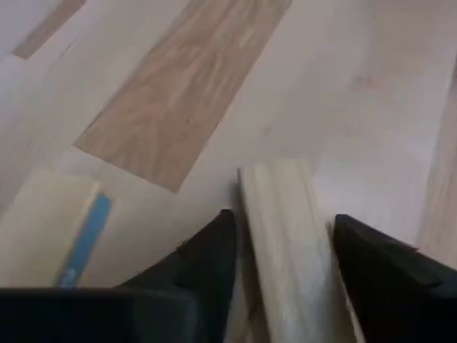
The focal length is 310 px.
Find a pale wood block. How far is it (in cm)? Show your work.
Position in the image: (284, 229)
Edges: (256, 263), (332, 247)
Apparent size = √((332 - 256)² + (263 - 247)²) = 78 px
Real size ≈ 2.2 cm
Depth = focal length · real size / apparent size = 310 · 2.2 / 78 = 8.7 cm
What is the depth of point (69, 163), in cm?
10.9
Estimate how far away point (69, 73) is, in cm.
12.4
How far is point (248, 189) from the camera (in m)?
0.093
